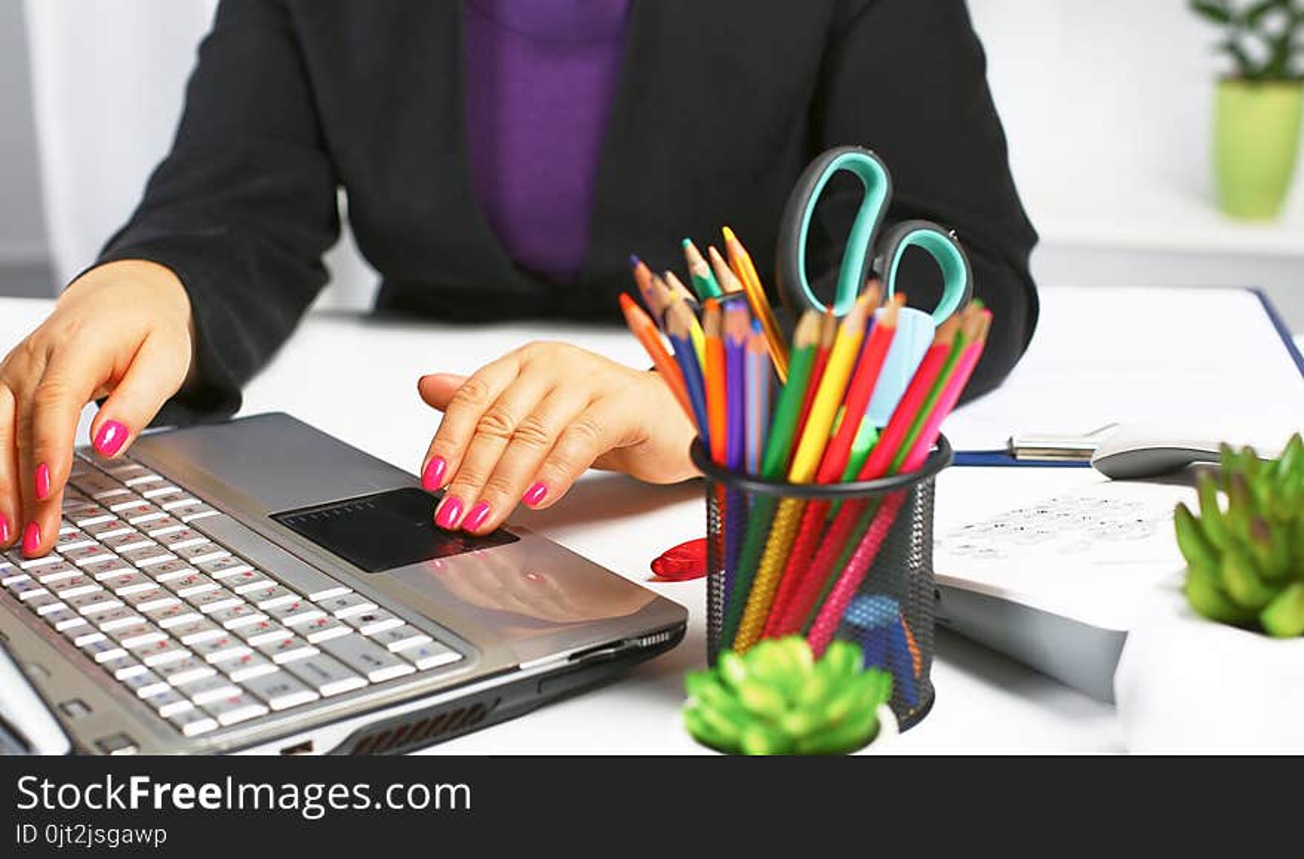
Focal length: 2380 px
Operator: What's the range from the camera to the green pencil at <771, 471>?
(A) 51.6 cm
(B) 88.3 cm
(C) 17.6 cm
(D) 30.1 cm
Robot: B
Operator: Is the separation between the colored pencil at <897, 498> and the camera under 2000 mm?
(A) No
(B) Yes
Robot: B
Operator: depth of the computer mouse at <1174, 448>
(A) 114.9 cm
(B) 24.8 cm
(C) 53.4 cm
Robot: A
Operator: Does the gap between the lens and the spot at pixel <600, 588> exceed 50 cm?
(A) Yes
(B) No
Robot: A
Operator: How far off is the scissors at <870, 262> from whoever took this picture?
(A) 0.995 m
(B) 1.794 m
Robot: A
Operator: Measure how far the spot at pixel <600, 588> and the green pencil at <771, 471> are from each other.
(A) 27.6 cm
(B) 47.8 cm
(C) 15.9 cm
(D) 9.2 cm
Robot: C
